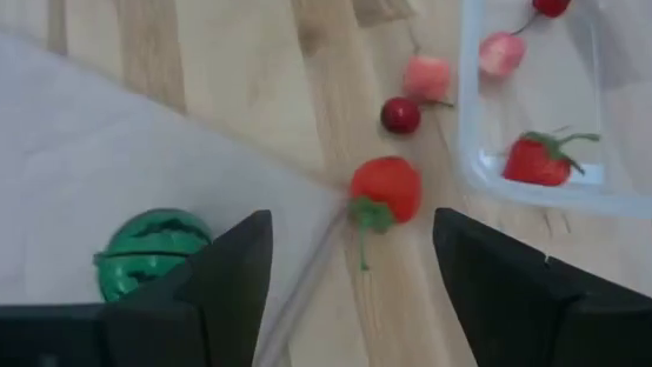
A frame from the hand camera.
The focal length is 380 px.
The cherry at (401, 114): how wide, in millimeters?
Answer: 23 millimeters
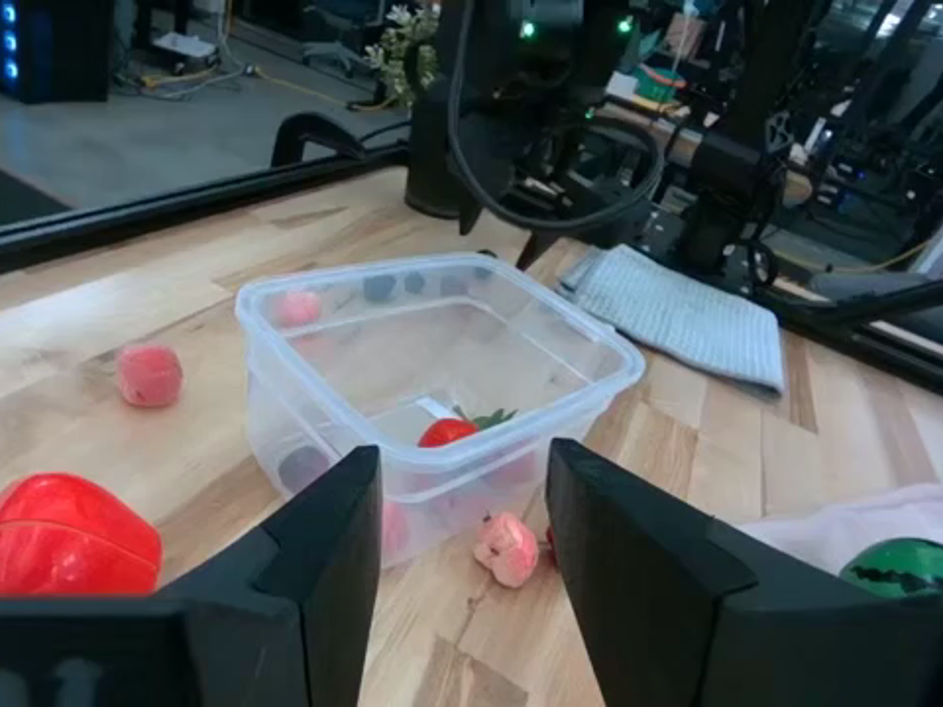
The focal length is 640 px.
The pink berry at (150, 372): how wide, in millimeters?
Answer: 28 millimeters
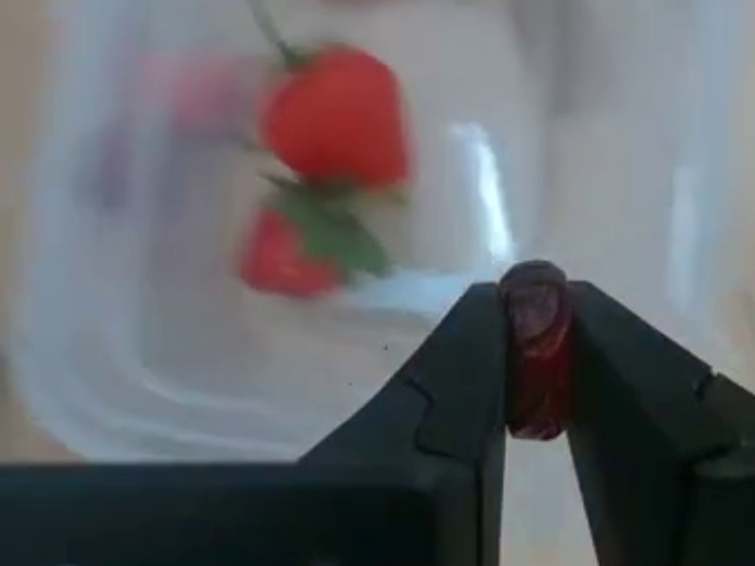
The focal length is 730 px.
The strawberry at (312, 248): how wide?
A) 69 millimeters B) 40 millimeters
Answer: B) 40 millimeters
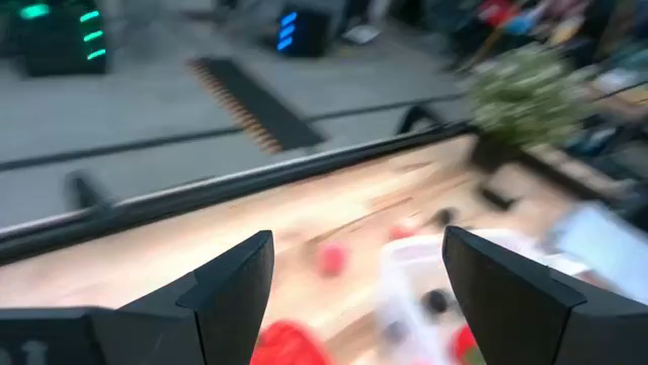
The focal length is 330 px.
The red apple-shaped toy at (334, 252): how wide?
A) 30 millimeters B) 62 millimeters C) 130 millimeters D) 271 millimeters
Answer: A) 30 millimeters
